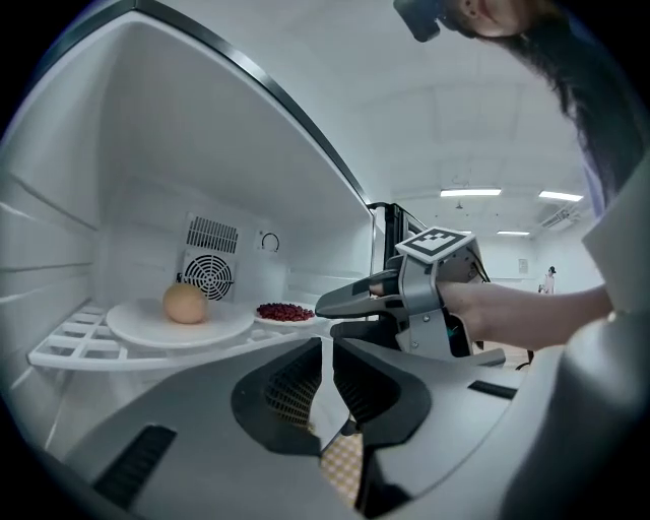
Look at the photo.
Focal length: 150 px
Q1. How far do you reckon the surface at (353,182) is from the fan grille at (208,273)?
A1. The distance separating the surface at (353,182) and the fan grille at (208,273) is roughly 26.8cm.

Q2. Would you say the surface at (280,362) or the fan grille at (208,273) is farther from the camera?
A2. Of the surface at (280,362) and the fan grille at (208,273), the one with the larger depth is the fan grille at (208,273).

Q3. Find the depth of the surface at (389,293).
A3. From the lens, the surface at (389,293) is about 13.7cm away.

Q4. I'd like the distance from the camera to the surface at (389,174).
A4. Looking through the camera, the surface at (389,174) is about 318.6cm away.

